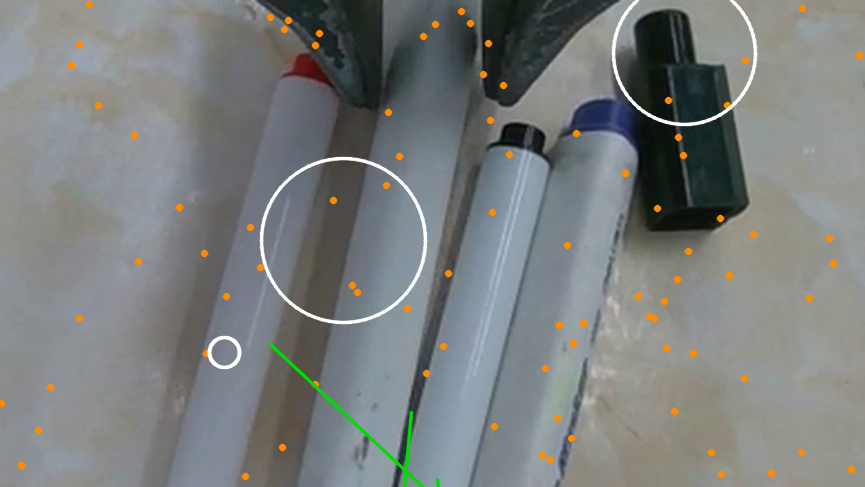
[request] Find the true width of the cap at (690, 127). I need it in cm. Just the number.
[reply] 1.4
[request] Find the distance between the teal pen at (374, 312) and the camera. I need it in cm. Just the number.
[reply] 13.4
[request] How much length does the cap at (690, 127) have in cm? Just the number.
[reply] 3.5
